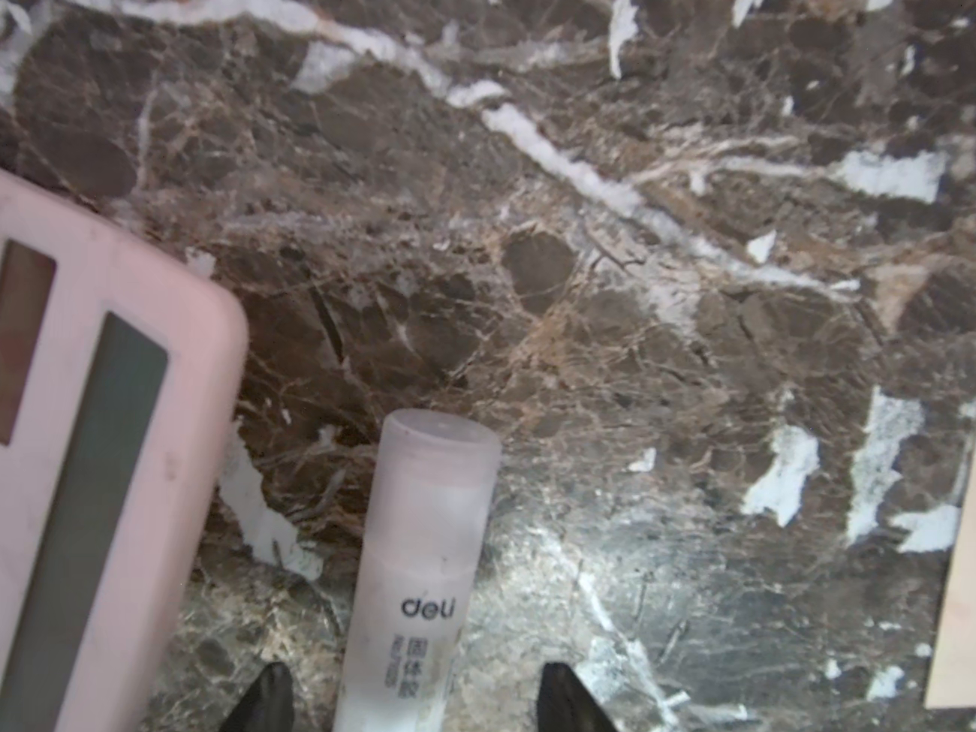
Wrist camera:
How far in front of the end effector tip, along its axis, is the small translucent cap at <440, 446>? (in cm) 2.1 cm.
